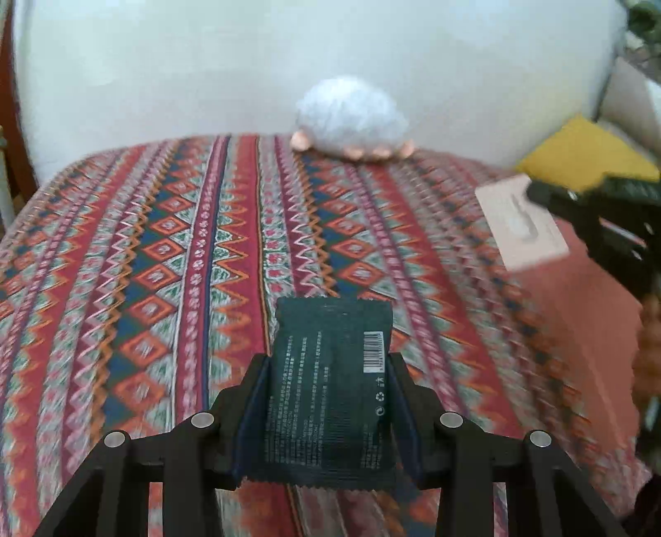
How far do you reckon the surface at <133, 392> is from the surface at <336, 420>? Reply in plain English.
Approximately 16.6 cm.
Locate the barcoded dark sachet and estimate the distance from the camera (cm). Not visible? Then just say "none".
<330, 384>, 9.4 cm
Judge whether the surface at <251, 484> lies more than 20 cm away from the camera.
No.
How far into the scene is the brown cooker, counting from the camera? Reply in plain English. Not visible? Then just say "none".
none
